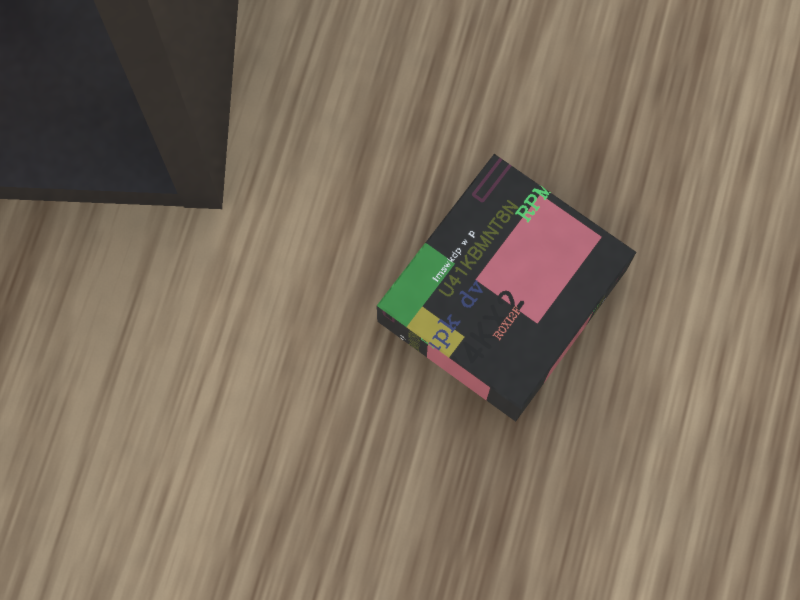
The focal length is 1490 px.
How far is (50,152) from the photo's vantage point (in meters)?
0.624

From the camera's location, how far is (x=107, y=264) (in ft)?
2.064

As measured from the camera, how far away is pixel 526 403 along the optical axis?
1.944 ft

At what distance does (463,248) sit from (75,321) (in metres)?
0.166

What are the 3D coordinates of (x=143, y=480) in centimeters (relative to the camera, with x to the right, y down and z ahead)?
(-10.5, 7.4, 60.5)

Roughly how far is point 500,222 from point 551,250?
2.4 cm

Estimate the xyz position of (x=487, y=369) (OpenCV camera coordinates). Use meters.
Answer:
(0.035, 0.028, 0.589)

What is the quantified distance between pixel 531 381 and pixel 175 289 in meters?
0.156

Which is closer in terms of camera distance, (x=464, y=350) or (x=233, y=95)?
(x=464, y=350)

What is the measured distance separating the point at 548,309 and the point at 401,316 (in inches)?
2.32

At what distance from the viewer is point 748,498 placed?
60.4 cm

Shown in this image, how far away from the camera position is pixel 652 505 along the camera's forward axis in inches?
23.75

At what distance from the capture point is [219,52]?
1.989 ft

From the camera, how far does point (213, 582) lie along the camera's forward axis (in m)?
0.595

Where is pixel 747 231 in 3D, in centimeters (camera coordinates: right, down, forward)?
(14.8, -2.9, 63.3)

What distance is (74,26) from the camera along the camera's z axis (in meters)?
0.639

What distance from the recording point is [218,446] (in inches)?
23.98

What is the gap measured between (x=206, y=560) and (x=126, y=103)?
0.639ft

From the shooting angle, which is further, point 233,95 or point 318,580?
point 233,95

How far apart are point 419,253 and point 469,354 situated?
0.046m
